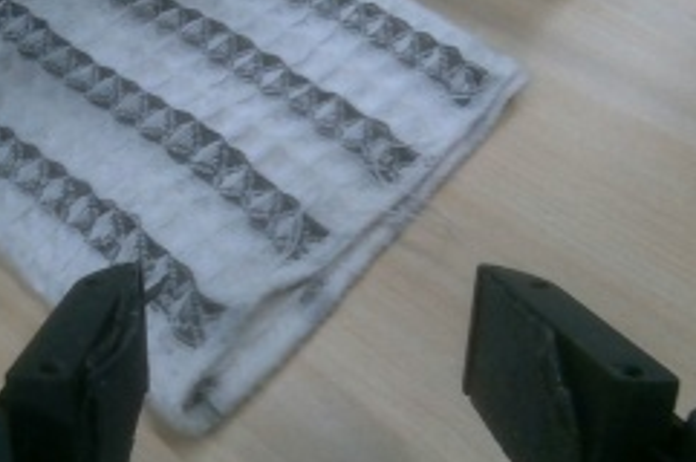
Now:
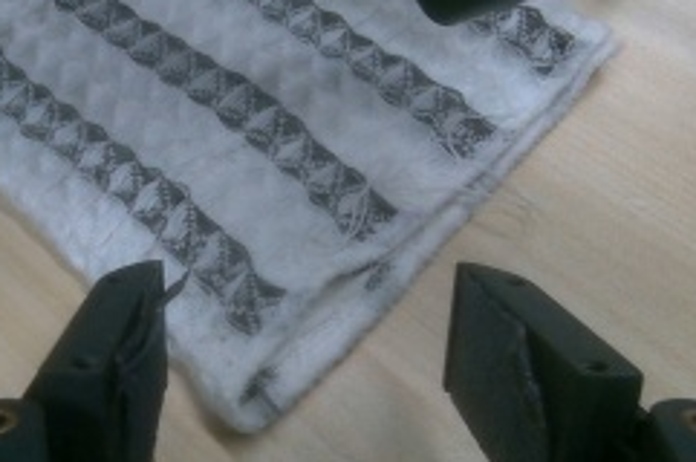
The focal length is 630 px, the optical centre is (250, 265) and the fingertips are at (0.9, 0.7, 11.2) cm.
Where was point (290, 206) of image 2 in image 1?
[231, 230]
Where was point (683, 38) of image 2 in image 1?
[588, 70]
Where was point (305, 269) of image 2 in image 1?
[245, 287]
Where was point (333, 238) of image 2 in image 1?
[270, 258]
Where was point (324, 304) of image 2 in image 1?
[262, 318]
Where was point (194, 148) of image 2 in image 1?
[146, 181]
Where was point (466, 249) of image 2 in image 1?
[394, 265]
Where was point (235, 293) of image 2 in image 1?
[180, 310]
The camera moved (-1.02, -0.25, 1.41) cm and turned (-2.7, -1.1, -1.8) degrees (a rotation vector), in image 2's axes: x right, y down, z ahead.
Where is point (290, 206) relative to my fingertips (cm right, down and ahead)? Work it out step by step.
In image 1: (231, 230)
Lens distortion: small
With the camera's turn undone = (231, 230) rotated by (2.7, 1.1, 1.8) degrees = (245, 200)
Parallax in x = 245 − 290 = -45 px
Pixels from centre = 245 − 250 = -5 px
Depth = (focal length × move right − pixels from centre × move ahead) / parallax = (630 × (-1.02) − (-5) × 1.41) / (-45) = (-642.6 − (-7.05)) / (-45) = -635.55 / (-45) = 14.1 cm
Right of the camera = (x − centre x) × depth / focal length = (290 − 250) × 14.1 / 630 = 0.9 cm
Down from the camera = (y − centre y) × depth / focal length = (206 − 265) × 14.1 / 630 = -1.3 cm
From the fingertips = (right, down, depth) − fingertips = (0.9, -1.3, 14.1) − (0.9, 0.7, 11.2) = (0.0, -2.0, 2.9) cm
Between the fingers? no
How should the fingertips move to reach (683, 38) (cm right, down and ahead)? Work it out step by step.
In image 1: (588, 70)
Lens distortion: small
With the camera's turn undone = (588, 70) rotated by (2.7, 1.1, 1.8) degrees = (616, 46)
Parallax in x = 616 − 683 = -67 px
Pixels from centre = 616 − 250 = 366 px
Depth = (focal length × move right − pixels from centre × move ahead) / parallax = (630 × (-1.02) − 366 × 1.41) / (-67) = (-642.6 − 516.06) / (-67) = -1158.66 / (-67) = 17.3 cm
Right of the camera = (x − centre x) × depth / focal length = (683 − 250) × 17.3 / 630 = 11.9 cm
Down from the camera = (y − centre y) × depth / focal length = (38 − 265) × 17.3 / 630 = -6.2 cm
From the fingertips = (right, down, depth) − fingertips = (11.9, -6.2, 17.3) − (0.9, 0.7, 11.2) = (11.0, -6.9, 6.1) cm
Between the fingers? no
